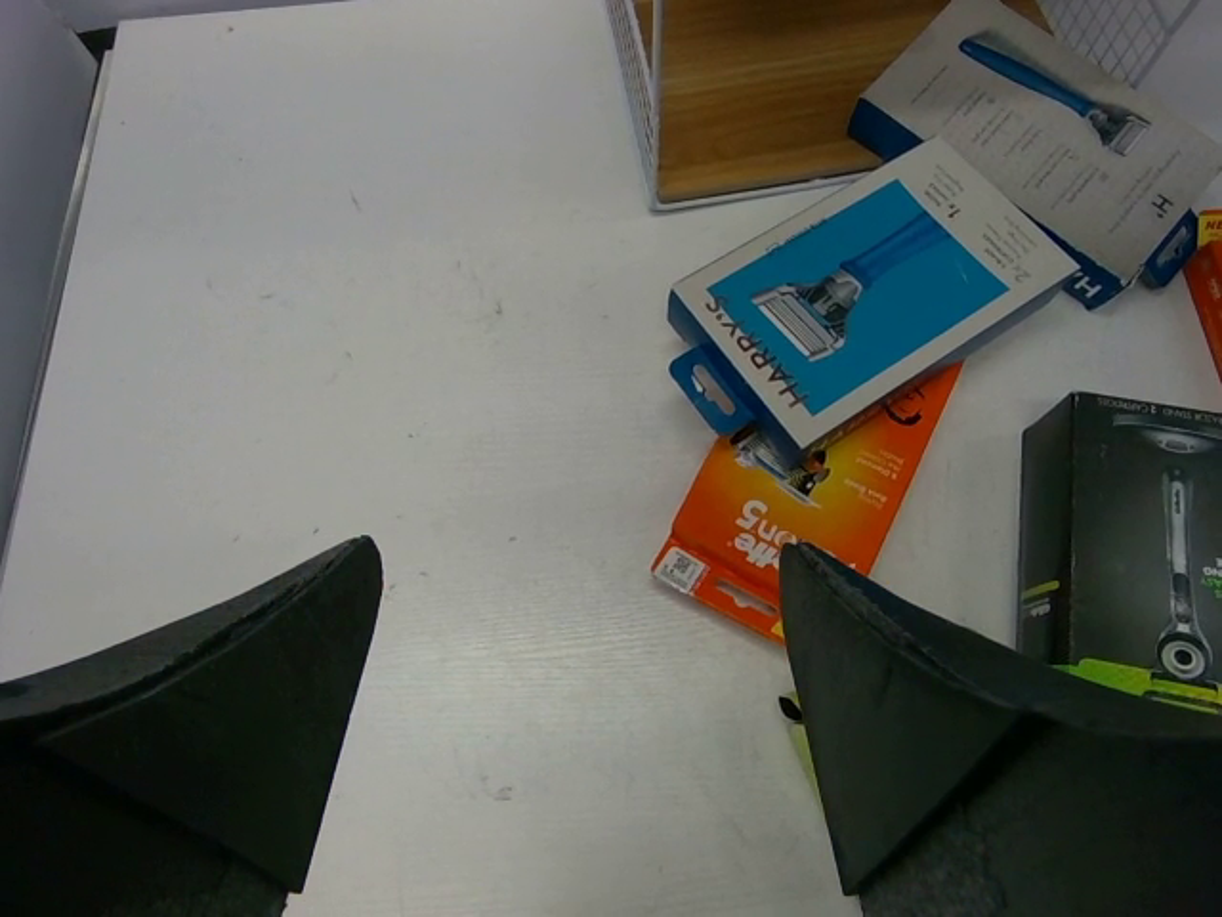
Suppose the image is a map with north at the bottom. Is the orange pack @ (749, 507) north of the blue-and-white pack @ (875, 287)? Yes
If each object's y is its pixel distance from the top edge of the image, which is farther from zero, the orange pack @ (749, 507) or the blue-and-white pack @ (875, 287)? The orange pack
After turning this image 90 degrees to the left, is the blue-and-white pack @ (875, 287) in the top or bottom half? Top
